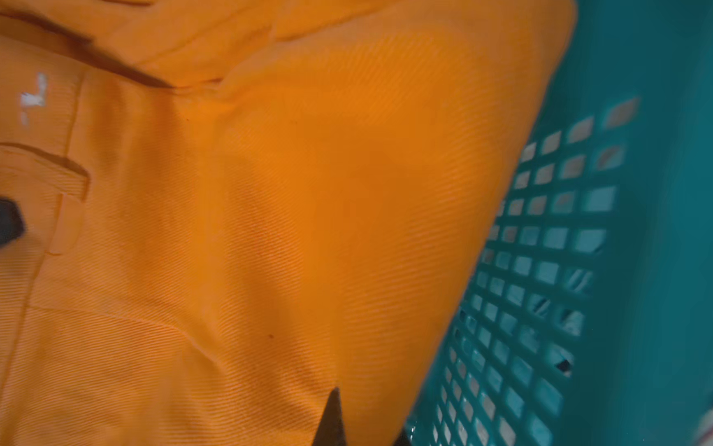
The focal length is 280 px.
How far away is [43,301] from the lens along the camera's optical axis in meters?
0.141

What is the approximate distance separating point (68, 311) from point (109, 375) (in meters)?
0.036

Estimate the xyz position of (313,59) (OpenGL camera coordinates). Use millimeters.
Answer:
(-14, 48, -90)

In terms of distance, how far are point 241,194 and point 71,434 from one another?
0.143 metres

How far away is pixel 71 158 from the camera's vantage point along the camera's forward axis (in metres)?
0.132

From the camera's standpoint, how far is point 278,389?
127 mm

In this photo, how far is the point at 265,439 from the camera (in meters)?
0.127

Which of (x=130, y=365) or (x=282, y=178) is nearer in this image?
(x=282, y=178)

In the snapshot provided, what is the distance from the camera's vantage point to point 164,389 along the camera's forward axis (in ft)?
0.415

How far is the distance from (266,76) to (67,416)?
0.180 m

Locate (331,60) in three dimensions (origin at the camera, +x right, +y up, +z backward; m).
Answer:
(-0.008, 0.046, -0.086)

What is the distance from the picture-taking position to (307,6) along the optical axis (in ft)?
0.315

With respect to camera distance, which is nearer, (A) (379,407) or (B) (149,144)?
(A) (379,407)

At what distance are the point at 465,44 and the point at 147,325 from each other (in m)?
0.166

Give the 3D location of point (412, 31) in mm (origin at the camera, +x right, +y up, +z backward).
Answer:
(15, 49, -77)

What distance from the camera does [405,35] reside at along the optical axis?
0.255 feet

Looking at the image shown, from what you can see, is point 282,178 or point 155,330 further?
point 155,330

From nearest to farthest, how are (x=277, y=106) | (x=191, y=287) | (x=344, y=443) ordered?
1. (x=344, y=443)
2. (x=277, y=106)
3. (x=191, y=287)

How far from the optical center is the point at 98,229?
0.135m

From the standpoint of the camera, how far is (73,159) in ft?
0.434

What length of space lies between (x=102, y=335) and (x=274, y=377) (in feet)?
0.284

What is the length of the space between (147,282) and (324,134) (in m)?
0.111

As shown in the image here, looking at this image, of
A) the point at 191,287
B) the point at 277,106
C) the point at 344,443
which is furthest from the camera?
the point at 191,287
